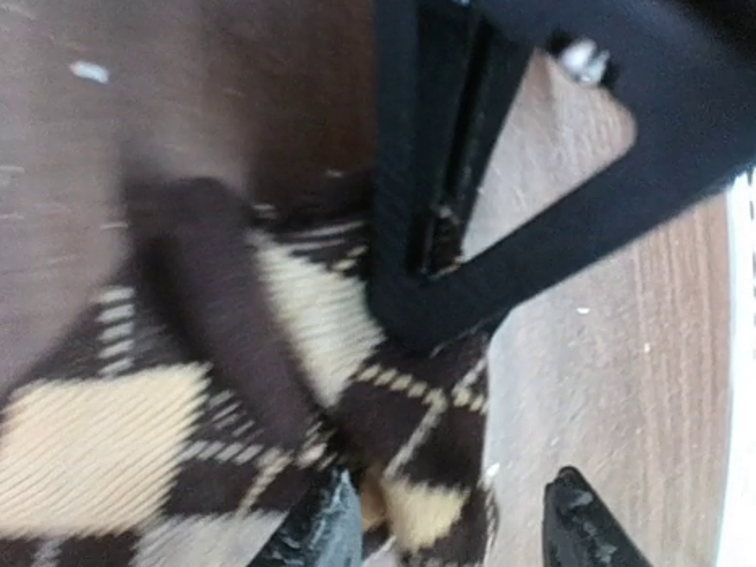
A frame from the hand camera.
How far past the fingertips, in the pointing direction, is the fabric near (229, 371)? Give it in mm. Format: JSON
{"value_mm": 12}
Does pointing the jaws straight at the fabric near (229, 371) require an upward or a downward shift in the gripper camera image? Format: JSON
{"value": "up"}
The fabric near (229, 371), left or right of the fingertips, and how much? Give it in mm. Format: JSON Count right as positive.
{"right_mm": -43}
